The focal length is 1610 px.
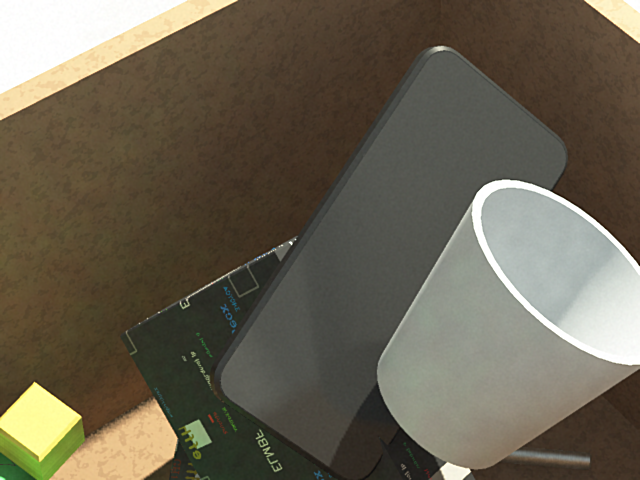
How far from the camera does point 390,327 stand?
59.4 centimetres

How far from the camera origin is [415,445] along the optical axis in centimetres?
60.9

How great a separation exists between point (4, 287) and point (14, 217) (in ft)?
0.123

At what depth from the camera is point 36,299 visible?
670 millimetres

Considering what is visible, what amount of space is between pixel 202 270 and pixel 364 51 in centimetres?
12.4

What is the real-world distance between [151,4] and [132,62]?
349mm

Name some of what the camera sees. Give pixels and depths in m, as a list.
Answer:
- phone [375,260]: 0.590 m

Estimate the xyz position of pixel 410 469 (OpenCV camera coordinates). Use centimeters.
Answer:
(3.4, 8.6, 60.2)

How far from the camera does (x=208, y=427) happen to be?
0.641 meters

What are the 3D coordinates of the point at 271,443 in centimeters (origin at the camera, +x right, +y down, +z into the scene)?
(-1.9, 7.9, 62.6)

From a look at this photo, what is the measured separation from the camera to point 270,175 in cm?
71.9

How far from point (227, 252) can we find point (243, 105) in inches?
3.46

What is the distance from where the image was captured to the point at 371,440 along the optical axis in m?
0.595

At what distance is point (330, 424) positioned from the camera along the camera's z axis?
1.931ft

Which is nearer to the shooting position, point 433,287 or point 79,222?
point 433,287

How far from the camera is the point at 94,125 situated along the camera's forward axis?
62.4 centimetres

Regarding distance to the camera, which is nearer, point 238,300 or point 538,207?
point 538,207

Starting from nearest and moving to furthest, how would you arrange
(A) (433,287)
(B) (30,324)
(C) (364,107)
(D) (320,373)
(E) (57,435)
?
(A) (433,287) < (D) (320,373) < (E) (57,435) < (B) (30,324) < (C) (364,107)
